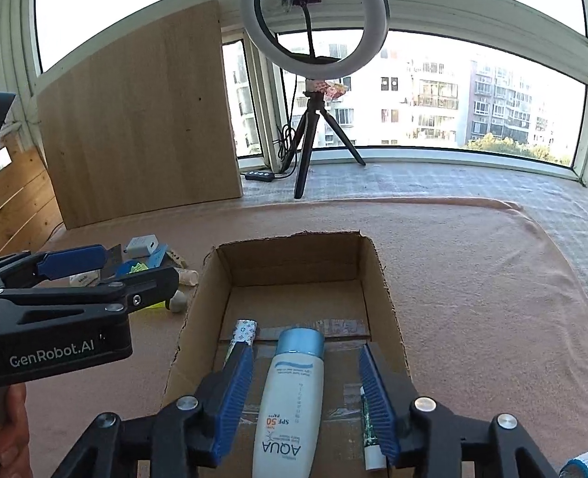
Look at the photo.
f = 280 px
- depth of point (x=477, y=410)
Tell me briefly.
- Point (x=477, y=410) appears at a camera distance of 6.9 in.
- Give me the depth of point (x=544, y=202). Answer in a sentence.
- From the viewpoint of this photo, point (x=544, y=202) is 17.0 in away.
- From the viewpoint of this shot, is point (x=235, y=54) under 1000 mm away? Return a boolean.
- True
